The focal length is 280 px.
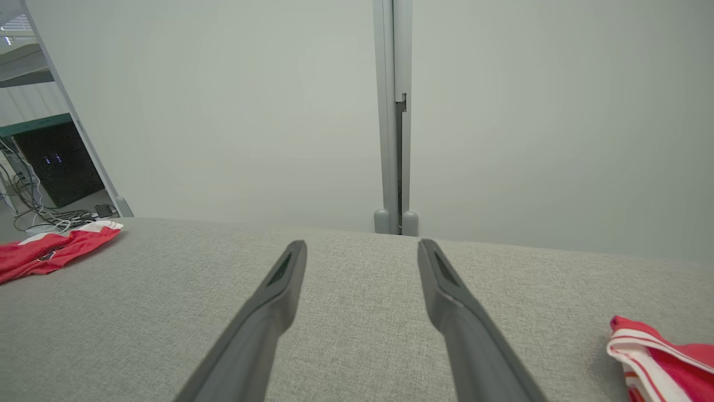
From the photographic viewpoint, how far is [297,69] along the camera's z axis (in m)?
0.593

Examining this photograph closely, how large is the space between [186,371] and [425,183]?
21.57 inches

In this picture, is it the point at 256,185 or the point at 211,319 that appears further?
the point at 256,185

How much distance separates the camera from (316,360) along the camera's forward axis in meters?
0.195

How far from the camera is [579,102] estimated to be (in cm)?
46.7

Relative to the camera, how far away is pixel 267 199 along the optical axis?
780 mm

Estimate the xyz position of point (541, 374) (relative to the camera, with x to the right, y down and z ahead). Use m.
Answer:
(0.120, 0.097, 0.171)

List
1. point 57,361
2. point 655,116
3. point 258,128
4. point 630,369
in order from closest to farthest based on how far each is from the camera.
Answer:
point 630,369, point 57,361, point 655,116, point 258,128

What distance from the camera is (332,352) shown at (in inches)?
7.88

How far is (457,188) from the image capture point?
605 mm

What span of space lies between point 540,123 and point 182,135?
2.884 ft

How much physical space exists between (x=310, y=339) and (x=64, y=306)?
279 millimetres

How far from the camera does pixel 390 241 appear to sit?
13.70 inches

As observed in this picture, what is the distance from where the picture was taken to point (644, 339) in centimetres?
15.0

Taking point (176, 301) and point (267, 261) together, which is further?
point (267, 261)

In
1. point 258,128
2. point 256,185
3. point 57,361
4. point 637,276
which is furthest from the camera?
point 256,185

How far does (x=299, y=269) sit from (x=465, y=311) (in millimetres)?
55

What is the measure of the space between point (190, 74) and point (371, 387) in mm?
810

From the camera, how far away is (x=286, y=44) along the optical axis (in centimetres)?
57.6

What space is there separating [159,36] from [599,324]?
0.965 m

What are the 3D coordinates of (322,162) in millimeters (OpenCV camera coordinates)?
(-83, -150, 675)

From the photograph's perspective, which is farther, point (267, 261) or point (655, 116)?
point (655, 116)

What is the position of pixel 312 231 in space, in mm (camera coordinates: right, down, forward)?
(-60, 12, 382)
